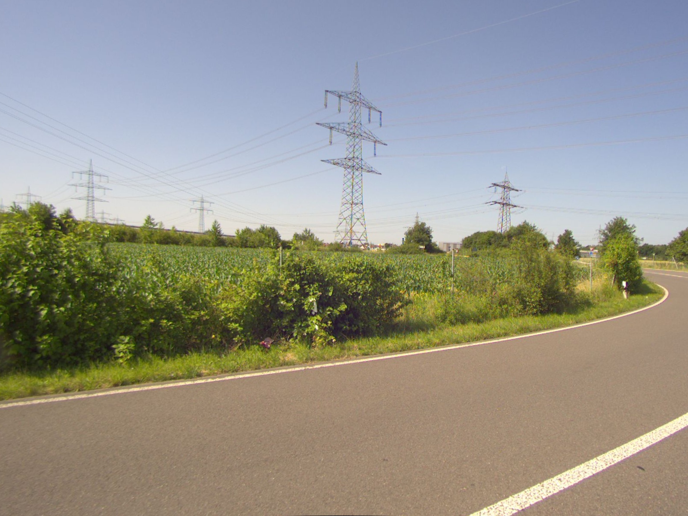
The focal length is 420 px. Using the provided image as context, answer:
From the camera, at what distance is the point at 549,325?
11231 millimetres

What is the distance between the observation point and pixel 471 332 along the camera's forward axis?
954cm

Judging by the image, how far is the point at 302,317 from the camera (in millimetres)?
8208

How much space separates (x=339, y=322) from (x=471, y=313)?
15.2ft

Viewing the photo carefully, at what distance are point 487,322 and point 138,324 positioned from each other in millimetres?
8061

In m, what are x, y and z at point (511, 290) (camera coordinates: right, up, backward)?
(5.30, -0.97, -13.33)

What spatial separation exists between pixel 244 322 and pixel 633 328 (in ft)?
31.1

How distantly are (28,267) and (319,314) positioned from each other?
4.69 meters

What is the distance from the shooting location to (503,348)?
26.1ft

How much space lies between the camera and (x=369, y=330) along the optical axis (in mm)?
8975

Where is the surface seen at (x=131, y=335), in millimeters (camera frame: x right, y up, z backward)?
(-3395, -1196, -6777)

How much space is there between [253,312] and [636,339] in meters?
7.92

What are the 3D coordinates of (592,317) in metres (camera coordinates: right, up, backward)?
(7.52, -1.74, -12.81)

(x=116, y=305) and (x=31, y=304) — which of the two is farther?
(x=116, y=305)

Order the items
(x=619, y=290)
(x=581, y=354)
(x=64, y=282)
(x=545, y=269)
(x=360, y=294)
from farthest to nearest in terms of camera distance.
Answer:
1. (x=619, y=290)
2. (x=545, y=269)
3. (x=360, y=294)
4. (x=581, y=354)
5. (x=64, y=282)

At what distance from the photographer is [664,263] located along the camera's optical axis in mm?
55693

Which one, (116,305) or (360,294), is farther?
(360,294)

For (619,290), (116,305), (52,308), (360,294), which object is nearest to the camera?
(52,308)

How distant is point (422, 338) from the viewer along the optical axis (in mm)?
8690

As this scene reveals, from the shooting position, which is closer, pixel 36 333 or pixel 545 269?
pixel 36 333

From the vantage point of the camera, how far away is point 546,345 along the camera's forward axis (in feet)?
26.8

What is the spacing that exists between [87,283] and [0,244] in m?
1.21

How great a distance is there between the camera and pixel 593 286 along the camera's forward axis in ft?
63.5
